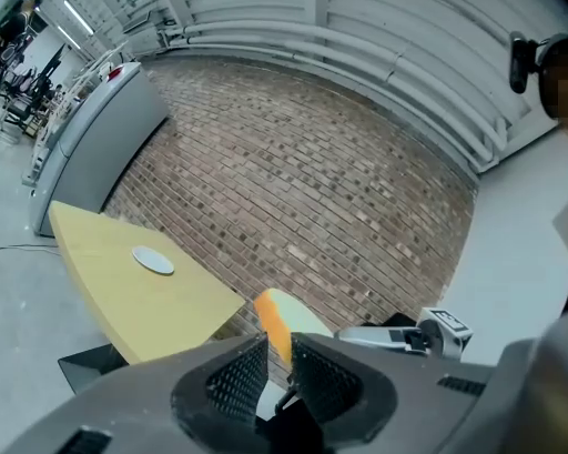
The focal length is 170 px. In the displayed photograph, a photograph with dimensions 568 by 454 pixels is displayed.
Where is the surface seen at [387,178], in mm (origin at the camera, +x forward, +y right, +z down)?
(1064, 721, -355)

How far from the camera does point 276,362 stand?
84.1 centimetres

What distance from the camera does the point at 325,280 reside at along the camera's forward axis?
3.061ft

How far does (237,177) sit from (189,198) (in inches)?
15.33

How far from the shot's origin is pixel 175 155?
1.23 m

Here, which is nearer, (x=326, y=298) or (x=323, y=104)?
(x=326, y=298)

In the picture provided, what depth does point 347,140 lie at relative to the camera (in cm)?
115.0

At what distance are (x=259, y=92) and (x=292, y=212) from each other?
1220 millimetres

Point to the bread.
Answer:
(277, 324)

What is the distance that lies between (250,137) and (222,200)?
541 millimetres

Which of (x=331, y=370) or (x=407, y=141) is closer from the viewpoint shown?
(x=331, y=370)

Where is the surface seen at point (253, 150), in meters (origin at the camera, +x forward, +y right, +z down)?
(1.171, -0.218, -0.560)

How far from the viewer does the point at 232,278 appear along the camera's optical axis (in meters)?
0.97

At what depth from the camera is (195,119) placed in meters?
1.32

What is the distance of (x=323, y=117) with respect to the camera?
121.7 centimetres

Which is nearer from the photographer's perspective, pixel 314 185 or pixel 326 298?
pixel 326 298

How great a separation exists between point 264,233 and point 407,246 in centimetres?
93.0

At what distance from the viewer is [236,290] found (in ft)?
3.11
